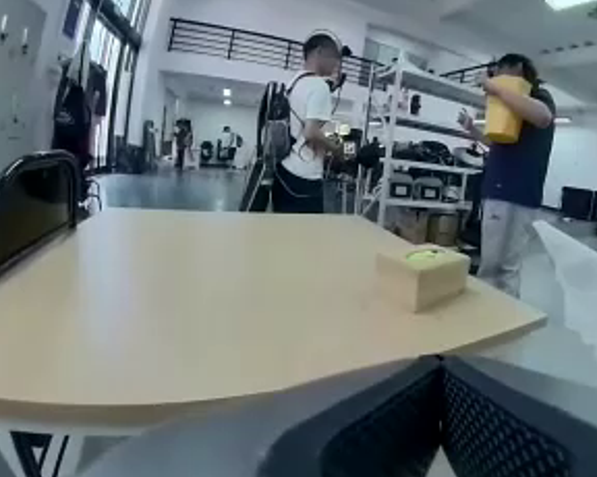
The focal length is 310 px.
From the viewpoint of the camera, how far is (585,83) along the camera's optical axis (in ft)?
10.744

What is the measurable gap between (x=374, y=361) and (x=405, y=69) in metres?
2.750

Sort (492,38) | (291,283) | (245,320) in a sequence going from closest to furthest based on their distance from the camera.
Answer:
(245,320)
(291,283)
(492,38)

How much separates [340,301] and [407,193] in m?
2.503

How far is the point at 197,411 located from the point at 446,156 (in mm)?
3044

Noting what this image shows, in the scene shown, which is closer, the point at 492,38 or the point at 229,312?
the point at 229,312

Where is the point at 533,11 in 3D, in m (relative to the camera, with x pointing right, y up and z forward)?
(2.288, 2.539, 2.194)

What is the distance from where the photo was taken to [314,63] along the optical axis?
1721mm

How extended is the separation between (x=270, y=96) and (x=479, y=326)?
1685mm

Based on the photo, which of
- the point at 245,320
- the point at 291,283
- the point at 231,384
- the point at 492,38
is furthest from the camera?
the point at 492,38

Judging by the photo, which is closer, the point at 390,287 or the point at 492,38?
the point at 390,287

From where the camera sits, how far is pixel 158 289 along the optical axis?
61.4 centimetres

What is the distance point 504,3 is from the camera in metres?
2.285

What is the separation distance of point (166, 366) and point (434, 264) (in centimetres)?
43.5

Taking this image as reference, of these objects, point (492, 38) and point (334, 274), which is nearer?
point (334, 274)

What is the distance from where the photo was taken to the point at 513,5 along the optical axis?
2248 millimetres

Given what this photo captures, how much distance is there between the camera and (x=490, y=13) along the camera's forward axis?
8.483 ft

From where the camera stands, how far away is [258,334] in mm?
484

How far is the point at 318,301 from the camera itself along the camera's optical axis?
58.7 cm

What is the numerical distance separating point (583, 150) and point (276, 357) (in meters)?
6.332

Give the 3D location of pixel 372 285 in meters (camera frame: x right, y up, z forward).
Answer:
(0.148, -0.100, 0.650)

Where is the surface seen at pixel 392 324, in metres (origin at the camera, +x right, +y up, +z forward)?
(0.145, -0.143, 0.492)

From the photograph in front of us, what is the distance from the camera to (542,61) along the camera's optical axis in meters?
3.116
